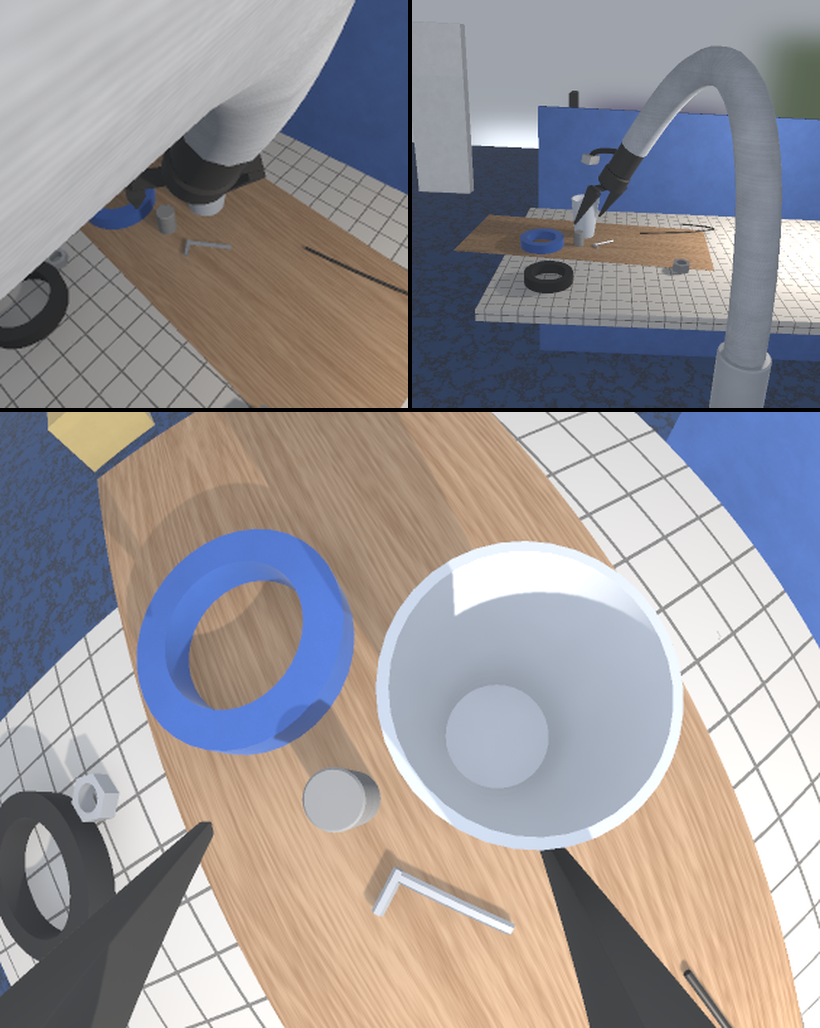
<question>Which one is more distant from the lens: the cylinder @ (341, 799) or the spot at (179, 636)?</question>
<answer>As for the cylinder @ (341, 799) and the spot at (179, 636), the farther away is the spot at (179, 636).</answer>
<question>Please report the distance between the lens and the hex key @ (439, 898).</question>
<answer>By my estimate, the hex key @ (439, 898) is 0.196 metres from the camera.</answer>
<question>From the camera, how far is the spot at (312, 789)?</question>
<answer>The range from the camera to the spot at (312, 789) is 0.176 metres.</answer>
